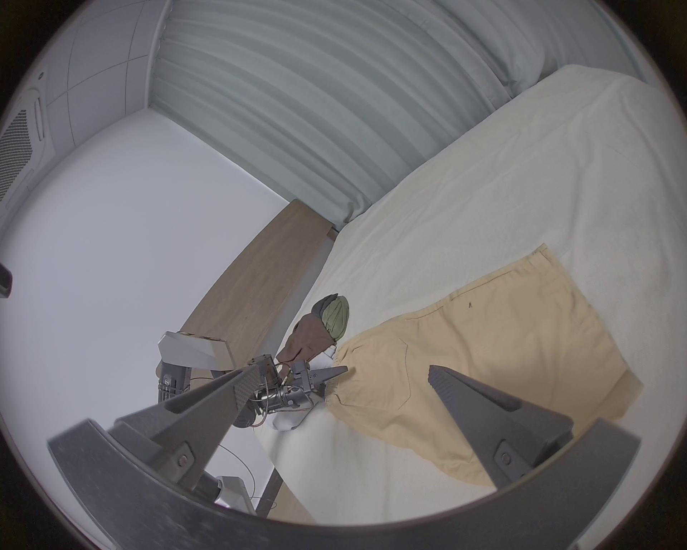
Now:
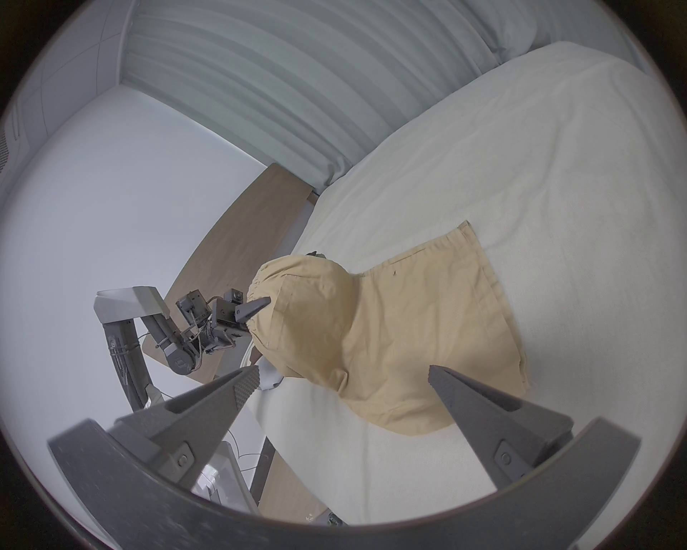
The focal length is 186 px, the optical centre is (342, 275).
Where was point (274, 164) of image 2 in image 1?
[296, 200]
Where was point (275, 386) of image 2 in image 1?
[293, 429]
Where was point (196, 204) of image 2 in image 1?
[219, 236]
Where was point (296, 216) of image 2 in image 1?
[316, 252]
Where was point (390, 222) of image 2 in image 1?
[414, 272]
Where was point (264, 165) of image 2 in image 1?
[286, 201]
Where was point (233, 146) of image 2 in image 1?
[257, 181]
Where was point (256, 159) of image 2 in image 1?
[278, 194]
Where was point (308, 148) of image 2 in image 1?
[328, 186]
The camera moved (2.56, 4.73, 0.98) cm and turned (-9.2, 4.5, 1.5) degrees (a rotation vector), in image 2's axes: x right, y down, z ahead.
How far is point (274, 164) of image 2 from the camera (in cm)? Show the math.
In image 1: (296, 200)
Lens distortion: too large to triangulate
Depth ≈ 127.3 cm
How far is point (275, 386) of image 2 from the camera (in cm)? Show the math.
In image 1: (293, 429)
Lens distortion: too large to triangulate
Depth ≈ 44.7 cm
